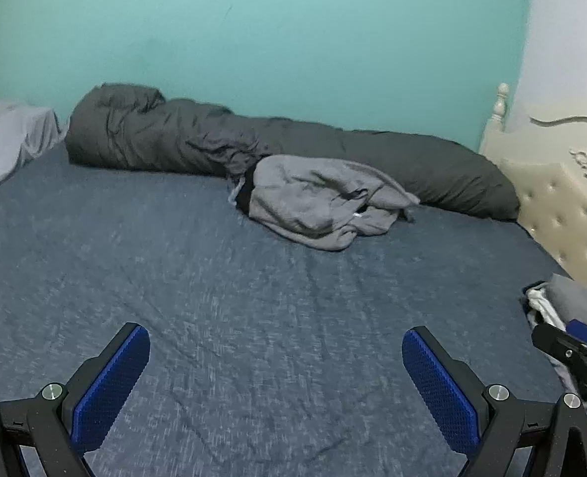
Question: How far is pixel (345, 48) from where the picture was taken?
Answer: Around 1056 mm.

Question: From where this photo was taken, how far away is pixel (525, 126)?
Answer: Looks like 996 mm.

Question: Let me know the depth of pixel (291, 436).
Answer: Maybe 357 mm.

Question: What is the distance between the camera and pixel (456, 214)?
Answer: Depth: 1041 mm.

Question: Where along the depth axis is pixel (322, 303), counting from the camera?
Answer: 581 mm.

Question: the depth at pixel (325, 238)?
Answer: Its depth is about 739 mm.

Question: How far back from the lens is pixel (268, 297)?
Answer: It's roughly 562 mm from the lens.

